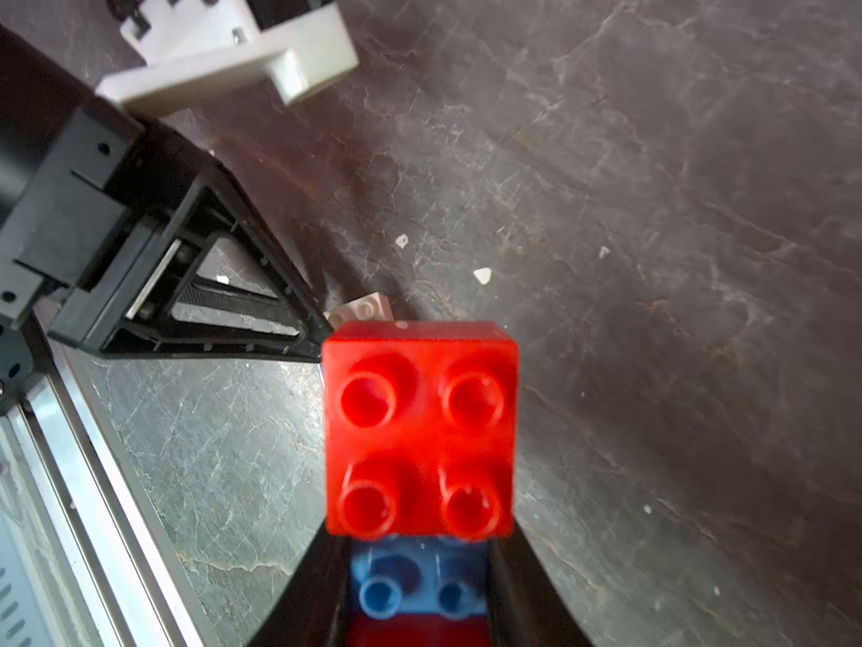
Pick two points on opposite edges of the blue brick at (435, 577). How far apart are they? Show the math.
Physical size ≈ 2.5 cm
Endpoints: (352, 577), (485, 578)
Size in pixels = sqrt((485 - 352)^2 + (578 - 577)^2) = 133 px
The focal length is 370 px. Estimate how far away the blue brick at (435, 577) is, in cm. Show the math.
Depth = focal length * physical size / size in pixels = 370 * 2.5 / 133 = 7.0 cm
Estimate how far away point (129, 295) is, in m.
0.117
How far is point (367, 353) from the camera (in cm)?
6.0
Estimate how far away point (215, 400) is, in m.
0.225
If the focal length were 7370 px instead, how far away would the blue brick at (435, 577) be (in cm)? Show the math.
Depth = focal length * physical size / size in pixels = 7370 * 2.5 / 133 = 138.5 cm
